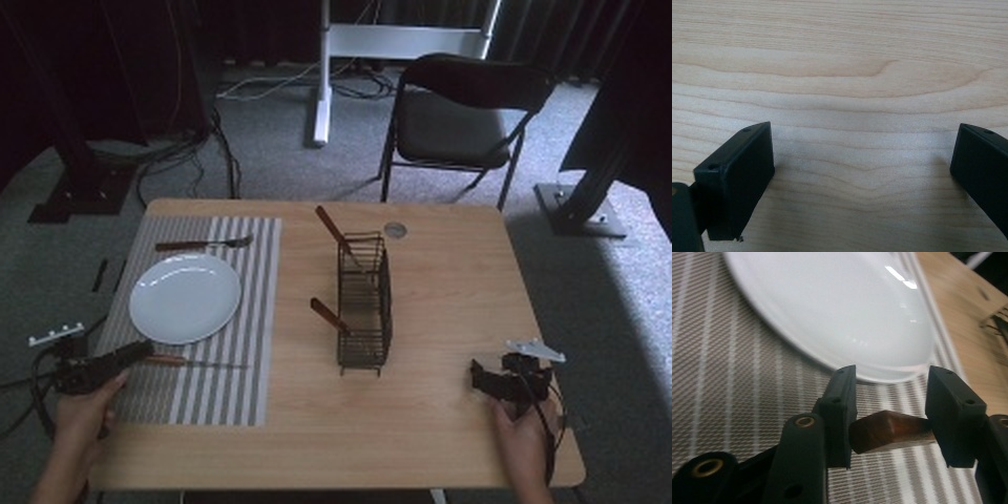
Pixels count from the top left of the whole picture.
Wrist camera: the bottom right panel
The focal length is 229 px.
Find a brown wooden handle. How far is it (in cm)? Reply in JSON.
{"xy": [885, 430], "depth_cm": 8.0}
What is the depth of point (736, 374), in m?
0.12
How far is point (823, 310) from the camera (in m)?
0.18
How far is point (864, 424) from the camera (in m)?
0.08
